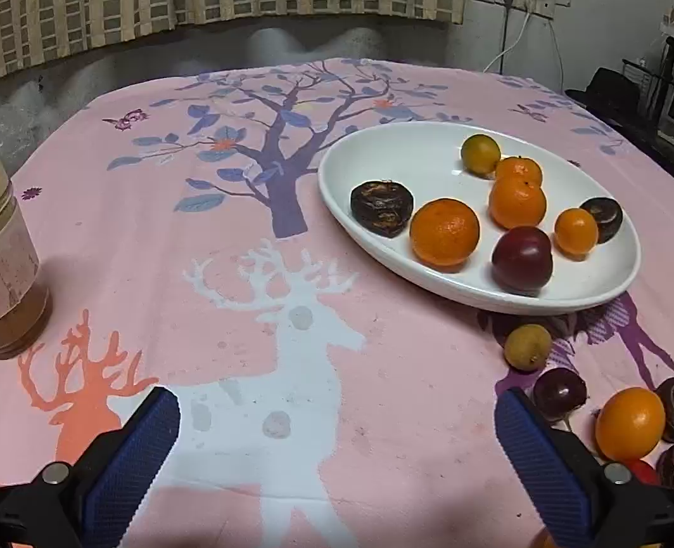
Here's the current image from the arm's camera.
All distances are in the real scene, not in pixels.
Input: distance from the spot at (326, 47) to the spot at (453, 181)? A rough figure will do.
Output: roughly 36 in
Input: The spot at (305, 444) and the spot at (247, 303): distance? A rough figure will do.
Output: roughly 4 in
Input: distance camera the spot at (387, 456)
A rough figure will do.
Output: roughly 6 in
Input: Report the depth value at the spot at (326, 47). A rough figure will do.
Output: roughly 40 in
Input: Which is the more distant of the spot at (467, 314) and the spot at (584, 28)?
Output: the spot at (584, 28)
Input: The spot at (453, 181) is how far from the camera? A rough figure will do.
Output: roughly 13 in
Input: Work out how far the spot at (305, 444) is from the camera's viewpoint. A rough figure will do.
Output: roughly 6 in
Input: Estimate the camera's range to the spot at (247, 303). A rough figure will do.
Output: roughly 9 in
